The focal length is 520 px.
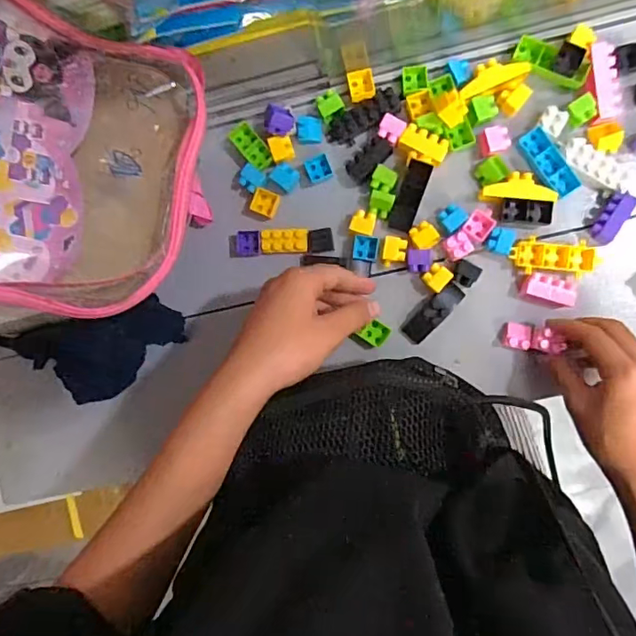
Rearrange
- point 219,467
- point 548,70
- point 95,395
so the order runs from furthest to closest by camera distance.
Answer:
point 95,395
point 548,70
point 219,467

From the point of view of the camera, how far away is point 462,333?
44.8cm

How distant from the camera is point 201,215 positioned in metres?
0.438

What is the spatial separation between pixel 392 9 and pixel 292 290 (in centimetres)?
27.2

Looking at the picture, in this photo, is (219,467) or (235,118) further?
(235,118)

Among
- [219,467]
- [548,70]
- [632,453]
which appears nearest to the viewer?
[219,467]

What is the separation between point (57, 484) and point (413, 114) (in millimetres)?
471

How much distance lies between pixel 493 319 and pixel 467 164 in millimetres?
133

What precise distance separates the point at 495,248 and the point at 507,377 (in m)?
0.114

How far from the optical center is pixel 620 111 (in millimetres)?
417

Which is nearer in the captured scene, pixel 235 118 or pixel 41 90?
pixel 41 90

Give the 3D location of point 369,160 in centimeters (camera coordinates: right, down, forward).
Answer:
(4.4, -13.4, 44.3)

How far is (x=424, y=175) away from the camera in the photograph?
420 millimetres

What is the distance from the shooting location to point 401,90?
1.420ft

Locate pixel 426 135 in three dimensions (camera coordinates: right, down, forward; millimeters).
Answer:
(90, -151, 428)

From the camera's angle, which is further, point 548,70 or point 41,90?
point 548,70

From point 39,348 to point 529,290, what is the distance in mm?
418

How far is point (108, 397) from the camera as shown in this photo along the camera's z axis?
47.7 cm

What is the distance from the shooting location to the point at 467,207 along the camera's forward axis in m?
0.443

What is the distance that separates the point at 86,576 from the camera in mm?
276

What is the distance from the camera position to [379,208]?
0.442m

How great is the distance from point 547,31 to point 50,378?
514 millimetres

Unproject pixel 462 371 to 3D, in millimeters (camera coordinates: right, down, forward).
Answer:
(126, 47, 453)
